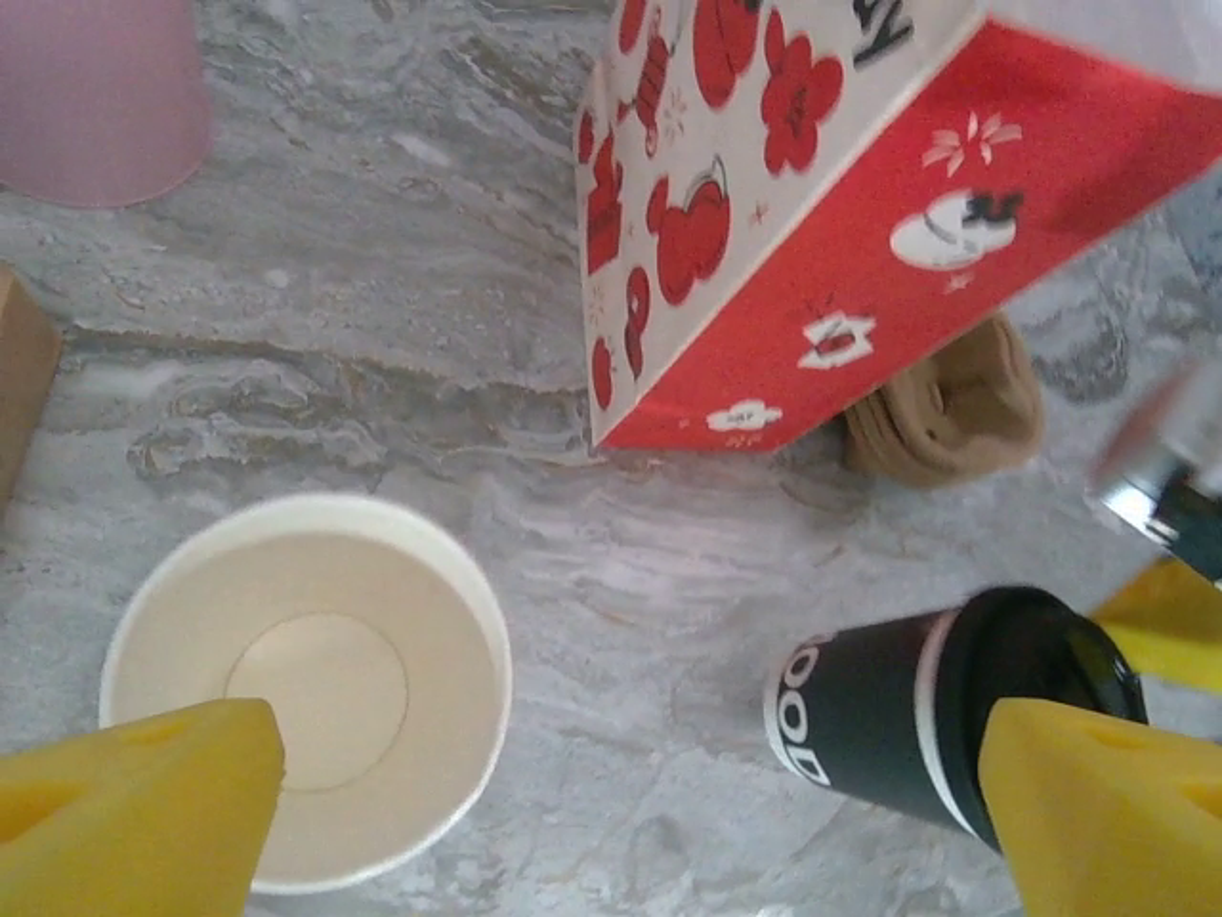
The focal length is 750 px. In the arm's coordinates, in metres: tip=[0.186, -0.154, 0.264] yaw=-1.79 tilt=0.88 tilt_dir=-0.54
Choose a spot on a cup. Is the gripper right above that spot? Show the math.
Cup: at (329, 606)
Going straight down, the gripper lands at: (479, 747)
Error right in the image ≈ -0.041 m
Error up in the image ≈ 0.046 m
Image right, in the arm's axes = (cos(yaw), sin(yaw)) = (cos(-1.79), sin(-1.79)) = (-0.217, -0.976)
Image up, in the arm's axes = (-sin(yaw), cos(yaw)) = (0.976, -0.217)
Move = error right × image right + error up × image up = -0.041 × (-0.217, -0.976) + 0.046 × (0.976, -0.217) = (0.054, 0.030) m
Target = tip + move = (0.186, -0.154) + (0.054, 0.030) = (0.240, -0.124) m
Distance to move = √(0.054² + 0.030²) = 0.062 m
Lined up (within 0.02 m)? 0.062 ≥ 0.02, so no
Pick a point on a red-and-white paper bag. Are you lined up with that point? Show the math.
Red-and-white paper bag: at (821, 182)
Going straight down, the gripper lands at: (479, 747)
Error right in the image ≈ 0.076 m
Error up in the image ≈ 0.150 m
Image right, in the arm's axes = (cos(yaw), sin(yaw)) = (cos(-1.79), sin(-1.79)) = (-0.217, -0.976)
Image up, in the arm's axes = (-sin(yaw), cos(yaw)) = (0.976, -0.217)
Move = error right × image right + error up × image up = 0.076 × (-0.217, -0.976) + 0.150 × (0.976, -0.217) = (0.130, -0.107) m
Target = tip + move = (0.186, -0.154) + (0.130, -0.107) = (0.316, -0.261) m
Distance to move = √(0.130² + (-0.107)²) = 0.168 m
Lined up (within 0.02 m)? 0.168 ≥ 0.02, so no
